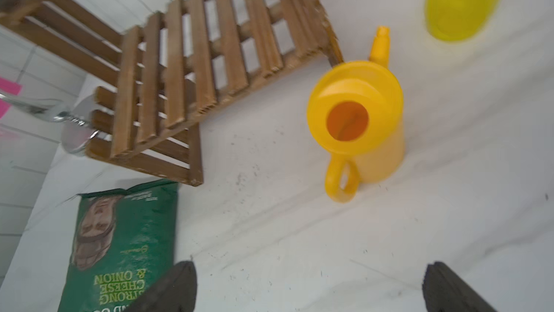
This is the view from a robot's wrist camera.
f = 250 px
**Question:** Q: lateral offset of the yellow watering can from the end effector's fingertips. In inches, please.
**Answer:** Right by 1.7 in.

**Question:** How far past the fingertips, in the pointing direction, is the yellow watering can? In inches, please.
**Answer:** About 6.5 in.

